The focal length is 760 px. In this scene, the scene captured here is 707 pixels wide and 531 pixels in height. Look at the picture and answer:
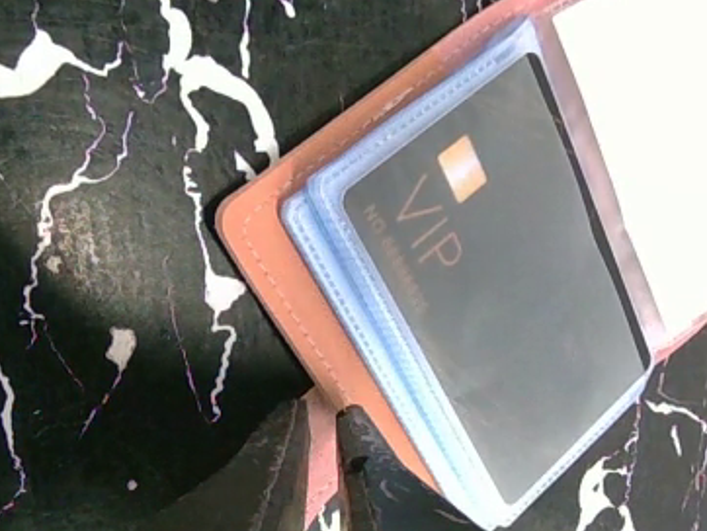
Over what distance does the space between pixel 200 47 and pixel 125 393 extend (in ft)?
0.20

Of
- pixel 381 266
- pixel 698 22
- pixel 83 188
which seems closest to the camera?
pixel 83 188

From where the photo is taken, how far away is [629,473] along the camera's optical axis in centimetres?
21.4

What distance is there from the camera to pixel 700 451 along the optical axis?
0.23 m

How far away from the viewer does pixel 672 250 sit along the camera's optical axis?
18.6 centimetres

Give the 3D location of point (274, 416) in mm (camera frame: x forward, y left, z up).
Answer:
(137, 14, -28)

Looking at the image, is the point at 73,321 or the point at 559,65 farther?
the point at 559,65

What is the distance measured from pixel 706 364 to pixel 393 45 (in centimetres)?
14.0

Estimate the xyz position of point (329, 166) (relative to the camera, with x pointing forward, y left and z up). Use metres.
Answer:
(0.138, 0.004, 0.017)

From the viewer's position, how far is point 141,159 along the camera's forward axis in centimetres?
13.0

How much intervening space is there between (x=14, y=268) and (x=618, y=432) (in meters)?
0.16

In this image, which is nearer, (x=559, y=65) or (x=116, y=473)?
(x=116, y=473)

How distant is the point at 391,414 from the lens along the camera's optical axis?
0.511 feet

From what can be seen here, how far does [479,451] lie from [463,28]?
3.52 inches

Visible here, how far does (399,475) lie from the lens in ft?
0.34

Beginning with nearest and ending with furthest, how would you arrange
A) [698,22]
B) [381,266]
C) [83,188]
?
1. [83,188]
2. [381,266]
3. [698,22]

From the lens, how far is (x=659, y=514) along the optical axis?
0.22m

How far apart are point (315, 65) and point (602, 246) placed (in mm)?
78

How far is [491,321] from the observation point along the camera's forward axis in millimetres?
161

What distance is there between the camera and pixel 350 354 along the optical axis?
0.15m

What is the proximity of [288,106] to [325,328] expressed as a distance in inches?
1.67

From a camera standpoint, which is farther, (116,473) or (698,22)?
(698,22)

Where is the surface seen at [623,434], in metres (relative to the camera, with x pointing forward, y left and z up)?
(0.210, -0.075, -0.047)
